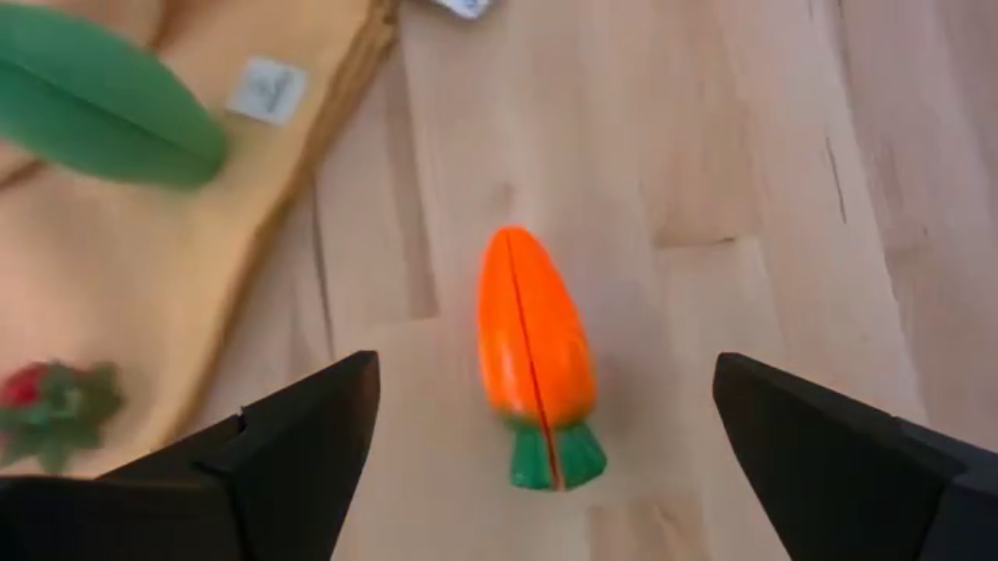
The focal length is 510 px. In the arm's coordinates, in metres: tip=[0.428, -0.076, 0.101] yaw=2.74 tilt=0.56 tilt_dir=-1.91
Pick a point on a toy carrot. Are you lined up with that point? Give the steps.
Toy carrot: at (532, 351)
Going straight down, the gripper lands at: (542, 380)
Offset right in the image ≈ -0.003 m
Offset up in the image ≈ 0.010 m
Image right, in the arm's axes = (cos(yaw), sin(yaw)) = (cos(2.74), sin(2.74)) = (-0.920, 0.391)
Image up, in the arm's axes = (-sin(yaw), cos(yaw)) = (-0.391, -0.920)
Move = offset right × image right + offset up × image up = -0.003 × (-0.920, 0.391) + 0.010 × (-0.391, -0.920) = (-0.001, -0.010) m
New position = tip + move = (0.428, -0.076) + (-0.001, -0.010) = (0.427, -0.086) m
Distance to move = √((-0.001)² + (-0.010)²) = 0.010 m
Lined up (within 0.02 m)? 0.010 < 0.02, so yes
